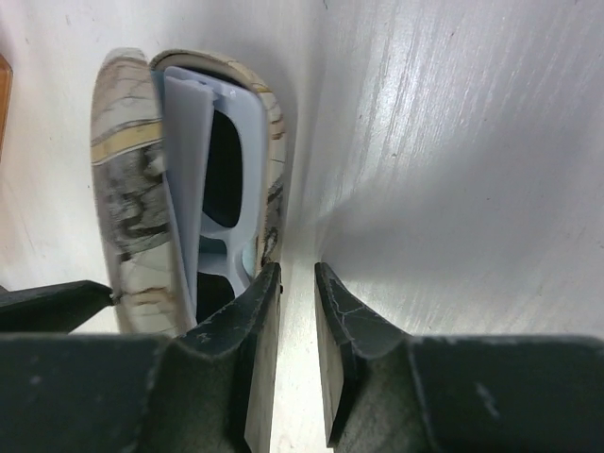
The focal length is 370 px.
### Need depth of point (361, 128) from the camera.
116 millimeters

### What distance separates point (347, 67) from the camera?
110 millimeters

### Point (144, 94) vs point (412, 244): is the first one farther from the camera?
no

